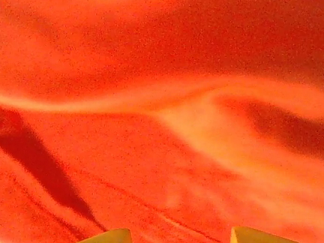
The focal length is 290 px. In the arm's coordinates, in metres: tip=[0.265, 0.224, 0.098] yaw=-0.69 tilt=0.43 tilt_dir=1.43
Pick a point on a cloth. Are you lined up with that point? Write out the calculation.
Cloth: at (175, 101)
Where the gripper would land: (212, 178)
Offset right in the picture ≈ -0.018 m
Offset up in the picture ≈ 0.046 m
Picture right, in the arm's axes = (cos(yaw), sin(yaw)) = (cos(-0.69), sin(-0.69)) = (0.771, -0.637)
Picture up, in the arm's axes = (-sin(yaw), cos(yaw)) = (0.637, 0.771)
Move = offset right × picture right + offset up × picture up = -0.018 × (0.771, -0.637) + 0.046 × (0.637, 0.771) = (0.015, 0.047) m
New position = tip + move = (0.265, 0.224) + (0.015, 0.047) = (0.280, 0.271) m
Length of the move = √(0.015² + 0.047²) = 0.049 m
Lined up (within 0.02 m)? 0.049 ≥ 0.02, so no
